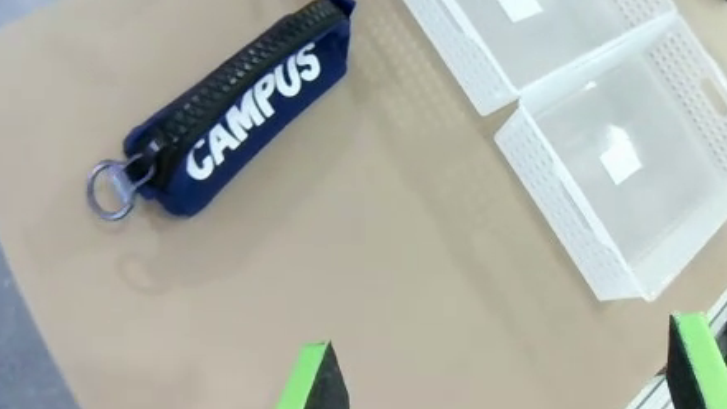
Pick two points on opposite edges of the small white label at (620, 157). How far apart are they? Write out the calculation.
Real size: about 4.5 cm
Edges: (608, 138), (630, 173)
Size in the image = sqrt((630 - 608)^2 + (173 - 138)^2) = 41 px
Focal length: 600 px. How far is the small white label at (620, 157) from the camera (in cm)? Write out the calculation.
Depth = focal length * real size / size in the image = 600 * 4.5 / 41 = 65.9 cm
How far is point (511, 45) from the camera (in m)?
0.622
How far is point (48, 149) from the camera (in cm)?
40.4
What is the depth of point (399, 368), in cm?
46.2
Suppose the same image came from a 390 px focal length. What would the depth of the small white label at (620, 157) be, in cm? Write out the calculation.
Depth = focal length * real size / size in the image = 390 * 4.5 / 41 = 42.8 cm
